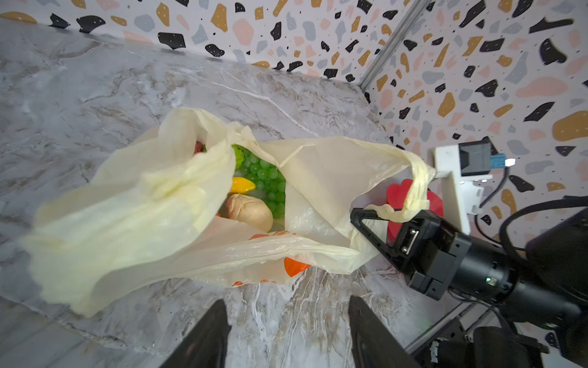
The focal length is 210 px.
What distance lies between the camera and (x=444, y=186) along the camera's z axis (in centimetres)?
22.2

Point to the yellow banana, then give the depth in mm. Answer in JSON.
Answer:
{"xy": [242, 184], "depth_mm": 343}

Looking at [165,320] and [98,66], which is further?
[98,66]

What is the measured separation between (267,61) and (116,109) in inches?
16.46

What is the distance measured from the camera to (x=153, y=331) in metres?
0.257

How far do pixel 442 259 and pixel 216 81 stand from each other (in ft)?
1.763

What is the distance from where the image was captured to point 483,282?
0.202 metres

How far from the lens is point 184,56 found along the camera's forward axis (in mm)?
490

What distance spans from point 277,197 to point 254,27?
1.479 ft

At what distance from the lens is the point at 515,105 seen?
496 millimetres

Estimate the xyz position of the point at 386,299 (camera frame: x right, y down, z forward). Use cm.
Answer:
(19.0, 20.1, 41.0)

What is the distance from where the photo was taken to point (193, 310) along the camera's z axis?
28.3 centimetres

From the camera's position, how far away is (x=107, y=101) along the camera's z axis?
1.203ft

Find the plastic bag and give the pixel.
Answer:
(143, 207)

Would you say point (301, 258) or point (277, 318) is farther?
point (277, 318)

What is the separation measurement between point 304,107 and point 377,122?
28.8 cm

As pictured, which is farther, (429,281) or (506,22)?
(506,22)

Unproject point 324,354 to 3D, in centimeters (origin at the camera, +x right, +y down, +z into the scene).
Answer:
(5.3, 23.8, 32.3)

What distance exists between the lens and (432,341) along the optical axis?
0.394 m
